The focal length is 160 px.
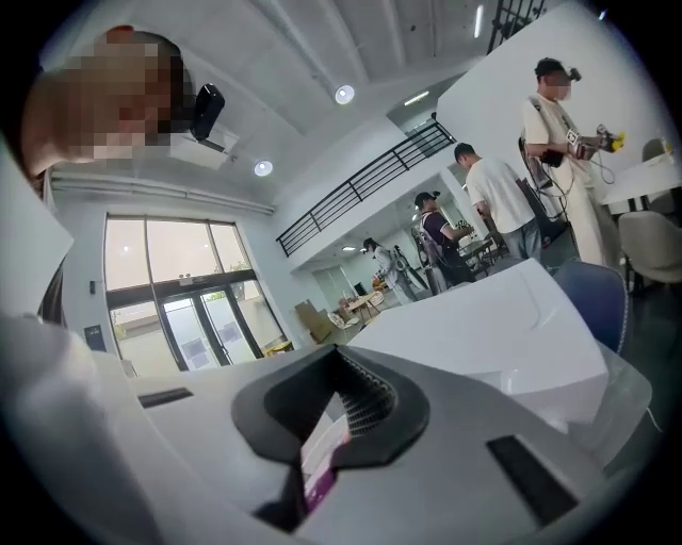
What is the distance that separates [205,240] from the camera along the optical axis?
3.228m

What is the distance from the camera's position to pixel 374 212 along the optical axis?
141.12 inches

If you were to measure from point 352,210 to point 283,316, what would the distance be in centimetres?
317.3

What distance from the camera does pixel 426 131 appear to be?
282.8cm

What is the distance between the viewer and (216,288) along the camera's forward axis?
3056mm

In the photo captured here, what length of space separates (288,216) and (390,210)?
291.8 cm

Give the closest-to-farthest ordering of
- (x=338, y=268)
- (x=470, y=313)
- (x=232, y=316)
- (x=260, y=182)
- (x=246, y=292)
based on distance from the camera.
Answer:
(x=470, y=313) < (x=232, y=316) < (x=246, y=292) < (x=260, y=182) < (x=338, y=268)

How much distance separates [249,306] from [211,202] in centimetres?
275.4

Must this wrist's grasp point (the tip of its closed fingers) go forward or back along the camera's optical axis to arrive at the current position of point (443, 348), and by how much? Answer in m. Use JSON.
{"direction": "forward", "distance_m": 0.076}

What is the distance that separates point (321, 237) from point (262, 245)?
67.68 inches

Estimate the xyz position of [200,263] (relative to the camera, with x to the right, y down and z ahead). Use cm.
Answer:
(-308.6, -12.8, 294.8)

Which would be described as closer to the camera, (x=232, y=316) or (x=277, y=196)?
(x=232, y=316)

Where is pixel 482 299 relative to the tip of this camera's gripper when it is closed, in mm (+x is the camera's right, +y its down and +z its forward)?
(256, 0, 118)

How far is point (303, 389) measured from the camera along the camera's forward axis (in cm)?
7.2

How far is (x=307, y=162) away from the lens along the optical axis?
154.22 inches

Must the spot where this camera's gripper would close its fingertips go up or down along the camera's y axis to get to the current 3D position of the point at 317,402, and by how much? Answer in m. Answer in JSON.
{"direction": "down", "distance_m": 0.028}

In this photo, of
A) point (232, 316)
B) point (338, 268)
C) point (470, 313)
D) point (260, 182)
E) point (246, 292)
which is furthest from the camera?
point (338, 268)

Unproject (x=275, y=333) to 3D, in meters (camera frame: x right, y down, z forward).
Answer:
(-1.645, 1.667, 3.836)

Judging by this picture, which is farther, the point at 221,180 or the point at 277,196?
the point at 277,196

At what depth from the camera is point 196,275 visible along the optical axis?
9.092 feet

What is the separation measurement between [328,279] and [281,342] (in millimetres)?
2624

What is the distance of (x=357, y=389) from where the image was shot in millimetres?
79

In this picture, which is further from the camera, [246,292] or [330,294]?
[330,294]

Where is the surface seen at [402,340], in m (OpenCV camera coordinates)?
(0.115, 0.130, 0.270)

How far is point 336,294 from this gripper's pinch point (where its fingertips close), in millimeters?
5462

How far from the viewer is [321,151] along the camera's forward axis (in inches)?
146.60

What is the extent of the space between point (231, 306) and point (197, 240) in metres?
1.788
